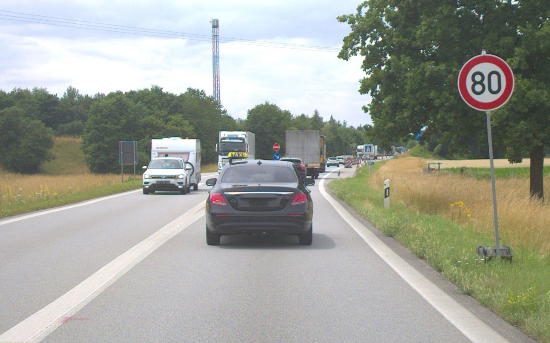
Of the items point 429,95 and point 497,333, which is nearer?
point 497,333

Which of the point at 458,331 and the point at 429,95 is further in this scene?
the point at 429,95

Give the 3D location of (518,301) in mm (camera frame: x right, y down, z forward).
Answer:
(2323, 1233, 12333)

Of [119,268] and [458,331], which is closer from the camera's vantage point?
[458,331]

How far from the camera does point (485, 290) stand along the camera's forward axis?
14.2m

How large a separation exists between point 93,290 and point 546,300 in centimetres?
511

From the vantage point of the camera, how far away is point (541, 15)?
41.0 meters

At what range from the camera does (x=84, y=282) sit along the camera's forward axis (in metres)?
15.7

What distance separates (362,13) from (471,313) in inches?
1119

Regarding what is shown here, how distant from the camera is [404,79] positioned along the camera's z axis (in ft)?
132

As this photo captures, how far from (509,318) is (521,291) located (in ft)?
3.06

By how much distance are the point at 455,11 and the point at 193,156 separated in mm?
21683

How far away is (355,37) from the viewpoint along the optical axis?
132ft

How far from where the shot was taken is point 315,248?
21463mm

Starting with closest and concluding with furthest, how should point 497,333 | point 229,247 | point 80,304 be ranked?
point 497,333 → point 80,304 → point 229,247

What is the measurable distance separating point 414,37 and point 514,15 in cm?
307

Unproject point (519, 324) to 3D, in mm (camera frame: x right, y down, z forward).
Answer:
(2252, 1407, 11943)

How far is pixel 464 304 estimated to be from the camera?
13.5 metres

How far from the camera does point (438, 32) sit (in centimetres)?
3818

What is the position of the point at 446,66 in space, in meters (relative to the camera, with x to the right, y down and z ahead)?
(5.05, -3.08, 38.11)

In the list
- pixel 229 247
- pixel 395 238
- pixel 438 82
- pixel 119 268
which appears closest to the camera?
pixel 119 268

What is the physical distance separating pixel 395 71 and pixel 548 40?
5.95 meters

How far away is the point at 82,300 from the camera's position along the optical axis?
13.7 meters
